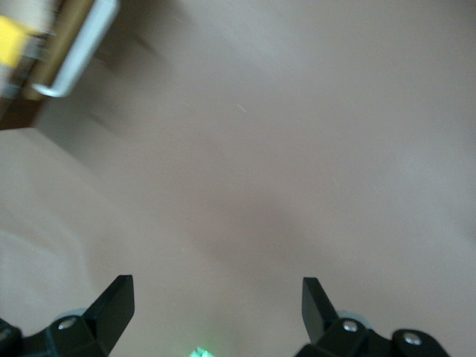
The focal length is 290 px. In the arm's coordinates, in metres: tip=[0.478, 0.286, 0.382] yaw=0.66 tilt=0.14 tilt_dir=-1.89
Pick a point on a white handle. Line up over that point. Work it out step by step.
White handle: pixel (101, 15)
Spot straight below the gripper: (256, 171)
Error right in the image ≈ -0.195 m
Error up in the image ≈ 0.231 m
Image right, in the arm's axes = (cos(yaw), sin(yaw)) = (cos(0.66), sin(0.66)) = (0.790, 0.613)
Image up, in the arm's axes = (-sin(yaw), cos(yaw)) = (-0.613, 0.790)
Move = error right * image right + error up * image up = -0.195 * (0.790, 0.613) + 0.231 * (-0.613, 0.790) = (-0.296, 0.063) m
New position = tip + move = (0.478, 0.286) + (-0.296, 0.063) = (0.182, 0.349) m
Distance to move = sqrt((-0.296)^2 + 0.063^2) = 0.303 m
Already lined up (within 0.02 m)? 0.303 >= 0.02, so no
